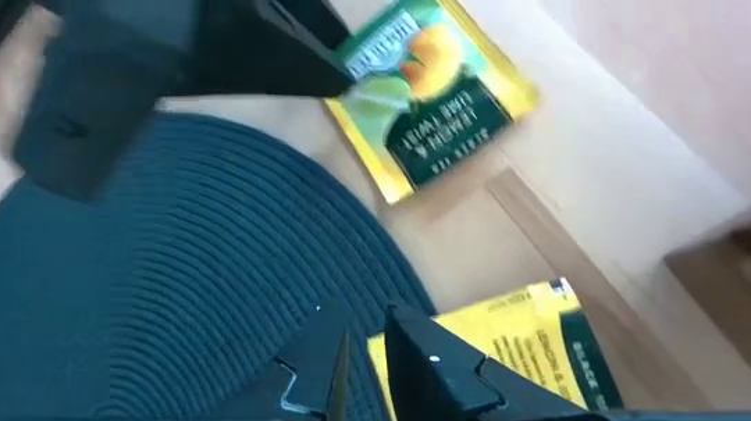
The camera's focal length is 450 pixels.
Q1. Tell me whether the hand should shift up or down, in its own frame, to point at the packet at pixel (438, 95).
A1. up

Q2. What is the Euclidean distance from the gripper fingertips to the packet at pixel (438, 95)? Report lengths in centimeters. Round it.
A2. approximately 11 centimeters

